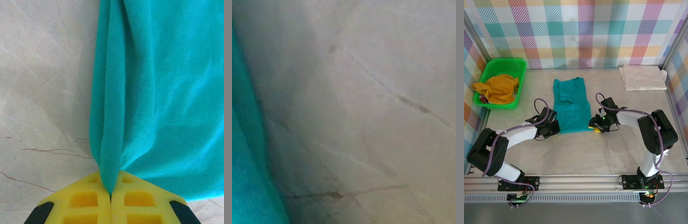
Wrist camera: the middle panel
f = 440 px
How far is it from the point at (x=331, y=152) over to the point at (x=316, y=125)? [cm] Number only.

0.5

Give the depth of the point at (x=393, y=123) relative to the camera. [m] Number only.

0.070

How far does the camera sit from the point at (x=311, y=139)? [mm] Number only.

79

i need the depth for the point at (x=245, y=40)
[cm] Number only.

7.9

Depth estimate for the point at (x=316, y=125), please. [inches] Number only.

3.0

